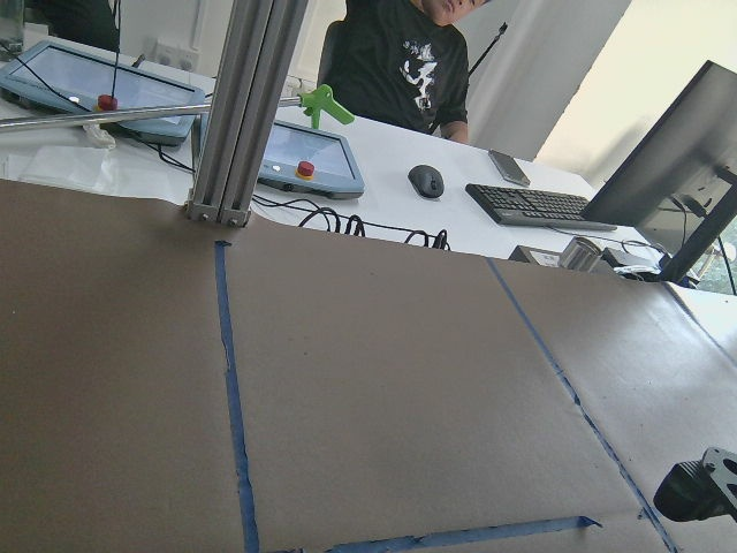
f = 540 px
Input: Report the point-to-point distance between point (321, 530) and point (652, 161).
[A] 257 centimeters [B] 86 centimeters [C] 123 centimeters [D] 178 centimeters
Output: [B] 86 centimeters
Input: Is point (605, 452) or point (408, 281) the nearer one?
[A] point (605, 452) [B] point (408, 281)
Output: [A] point (605, 452)
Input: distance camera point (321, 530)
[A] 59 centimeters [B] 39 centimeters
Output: [B] 39 centimeters
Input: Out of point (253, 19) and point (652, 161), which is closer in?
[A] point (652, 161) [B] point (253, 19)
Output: [B] point (253, 19)
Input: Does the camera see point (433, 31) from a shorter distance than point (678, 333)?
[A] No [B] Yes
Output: [A] No
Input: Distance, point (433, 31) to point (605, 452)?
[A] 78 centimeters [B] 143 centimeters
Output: [B] 143 centimeters
